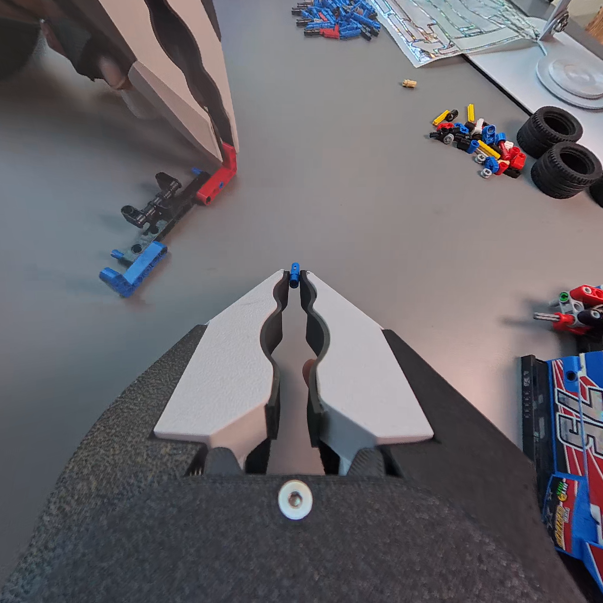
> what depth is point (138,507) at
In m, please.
0.049
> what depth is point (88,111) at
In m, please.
0.216
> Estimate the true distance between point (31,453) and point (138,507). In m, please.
0.137
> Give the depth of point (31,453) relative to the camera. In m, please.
0.134
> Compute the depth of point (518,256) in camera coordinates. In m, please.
0.219
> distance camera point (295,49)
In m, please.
0.279
